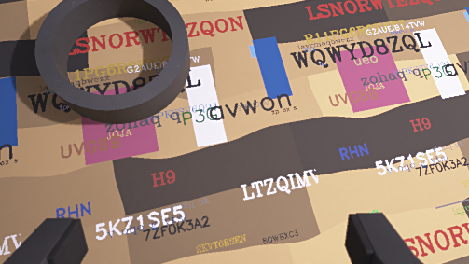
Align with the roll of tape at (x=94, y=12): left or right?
With the gripper as reference, the roll of tape at (x=94, y=12) sits to the left.
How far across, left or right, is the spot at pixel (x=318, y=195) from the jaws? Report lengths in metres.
Relative to the jaws, the side-to-side position of the spot at pixel (x=318, y=195) is 0.059 metres right.
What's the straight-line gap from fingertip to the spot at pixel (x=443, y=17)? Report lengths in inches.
The Euclidean distance from the gripper fingertips to the spot at pixel (x=443, y=17) is 10.8 inches.
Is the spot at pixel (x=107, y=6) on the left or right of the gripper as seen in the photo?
The spot at pixel (x=107, y=6) is positioned to the gripper's left.
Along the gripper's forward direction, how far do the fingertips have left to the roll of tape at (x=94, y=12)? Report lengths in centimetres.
Projected onto the approach axis, the distance from the fingertips to the roll of tape at (x=94, y=12) comes to 16.6 centimetres.
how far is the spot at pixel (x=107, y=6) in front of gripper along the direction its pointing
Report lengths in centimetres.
The approach-axis offset between the TCP and the spot at pixel (x=107, y=6) is 16.8 centimetres.
